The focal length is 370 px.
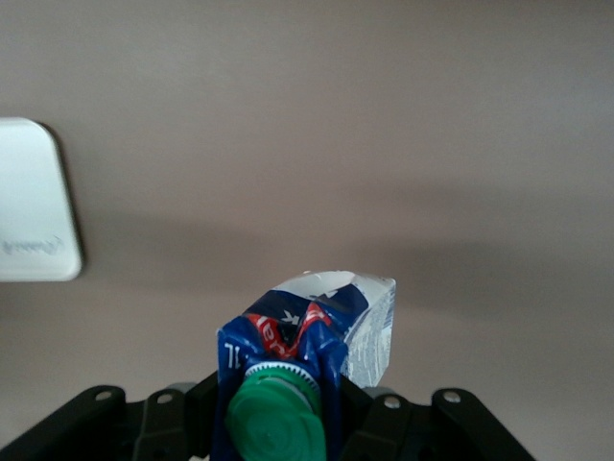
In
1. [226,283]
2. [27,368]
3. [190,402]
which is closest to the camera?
[190,402]

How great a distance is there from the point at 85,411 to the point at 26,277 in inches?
22.23

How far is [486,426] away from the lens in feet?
0.298

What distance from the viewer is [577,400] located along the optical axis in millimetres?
555

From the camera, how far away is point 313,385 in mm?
118

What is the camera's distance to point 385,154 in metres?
0.462

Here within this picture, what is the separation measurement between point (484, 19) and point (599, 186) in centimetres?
25.0

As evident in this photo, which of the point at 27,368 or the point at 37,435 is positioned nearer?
the point at 37,435

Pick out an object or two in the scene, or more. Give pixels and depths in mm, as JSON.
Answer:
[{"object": "green cap", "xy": [278, 427], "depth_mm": 108}, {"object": "tray", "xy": [33, 202], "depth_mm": 499}]

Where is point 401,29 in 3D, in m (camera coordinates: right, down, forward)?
(0.105, -0.230, 0.419)

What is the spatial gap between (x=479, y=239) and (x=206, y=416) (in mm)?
459

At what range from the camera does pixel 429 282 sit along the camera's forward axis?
0.510 m

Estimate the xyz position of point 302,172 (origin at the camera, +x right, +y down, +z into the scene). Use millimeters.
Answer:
(-9, -76, 474)

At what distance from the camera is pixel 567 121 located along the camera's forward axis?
0.438 m

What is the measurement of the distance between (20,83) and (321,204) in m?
0.406

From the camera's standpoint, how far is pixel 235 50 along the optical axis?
43.5cm

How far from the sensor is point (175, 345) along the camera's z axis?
0.564 metres

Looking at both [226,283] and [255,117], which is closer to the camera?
[255,117]
